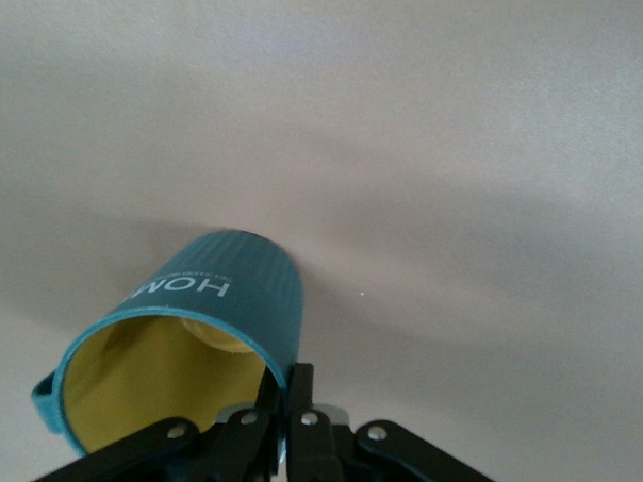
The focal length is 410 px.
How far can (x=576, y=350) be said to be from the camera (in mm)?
232

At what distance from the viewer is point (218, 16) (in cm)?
18.5

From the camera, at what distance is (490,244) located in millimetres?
214

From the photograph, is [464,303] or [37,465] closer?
[464,303]

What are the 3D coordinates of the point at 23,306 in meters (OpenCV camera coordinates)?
(-0.175, 0.039, 0.239)

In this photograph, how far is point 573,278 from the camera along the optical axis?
0.218 m

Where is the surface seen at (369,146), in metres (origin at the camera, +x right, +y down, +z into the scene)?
(0.024, -0.046, 0.201)

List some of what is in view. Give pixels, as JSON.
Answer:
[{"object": "cup", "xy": [204, 327]}]

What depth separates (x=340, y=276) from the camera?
8.81 inches

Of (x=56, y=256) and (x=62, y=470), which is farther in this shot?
(x=56, y=256)

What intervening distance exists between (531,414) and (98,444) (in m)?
0.232

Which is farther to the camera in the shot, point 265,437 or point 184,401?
point 184,401

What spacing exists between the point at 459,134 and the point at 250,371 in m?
0.162

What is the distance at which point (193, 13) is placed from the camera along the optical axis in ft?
0.608

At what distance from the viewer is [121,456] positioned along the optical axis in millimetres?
100

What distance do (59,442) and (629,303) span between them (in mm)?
359

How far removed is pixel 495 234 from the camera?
212 mm

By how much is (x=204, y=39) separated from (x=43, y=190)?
118mm
